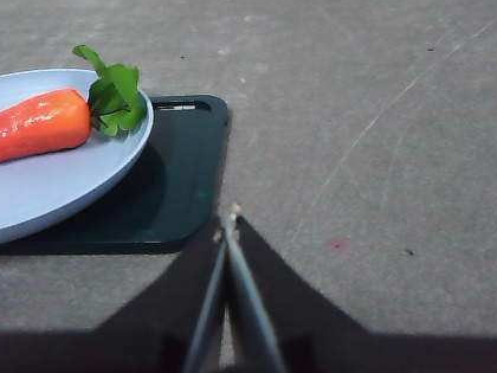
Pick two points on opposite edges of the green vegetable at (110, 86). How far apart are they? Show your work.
True size: about 3.4 cm
Edges: (89, 92), (137, 79)
Size in the image = sqrt((137 - 89)^2 + (92 - 79)^2) = 50 px
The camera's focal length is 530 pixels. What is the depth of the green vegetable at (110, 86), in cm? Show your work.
Depth = focal length * true size / size in the image = 530 * 3.4 / 50 = 36.0 cm
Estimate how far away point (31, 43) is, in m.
0.564
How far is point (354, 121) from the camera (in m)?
0.392
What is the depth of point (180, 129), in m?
0.394
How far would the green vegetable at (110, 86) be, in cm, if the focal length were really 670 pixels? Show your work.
Depth = focal length * true size / size in the image = 670 * 3.4 / 50 = 45.6 cm
